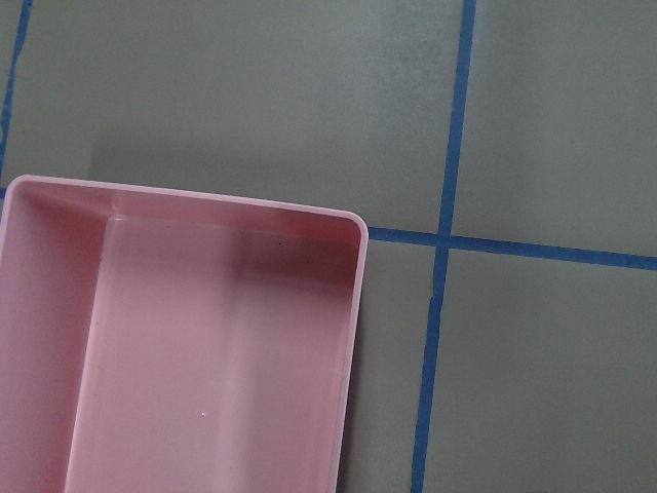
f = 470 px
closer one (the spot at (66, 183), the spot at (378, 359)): the spot at (66, 183)
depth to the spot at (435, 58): 0.397 metres
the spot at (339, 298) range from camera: 0.387 metres
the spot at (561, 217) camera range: 0.374 metres
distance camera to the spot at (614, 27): 0.381 metres
